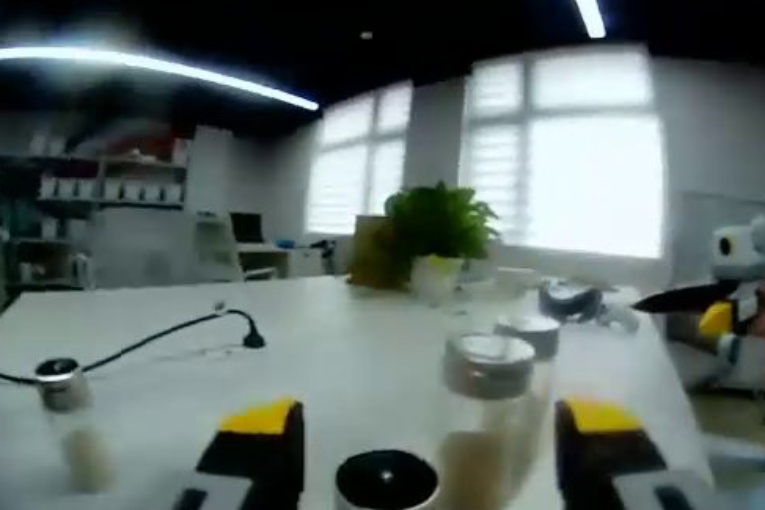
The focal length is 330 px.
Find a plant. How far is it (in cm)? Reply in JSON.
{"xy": [442, 218], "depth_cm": 98.7}
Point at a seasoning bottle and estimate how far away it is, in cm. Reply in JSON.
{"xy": [487, 367], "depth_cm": 16.8}
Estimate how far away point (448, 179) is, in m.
2.940
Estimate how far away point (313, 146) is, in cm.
414.3
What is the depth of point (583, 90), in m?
2.196
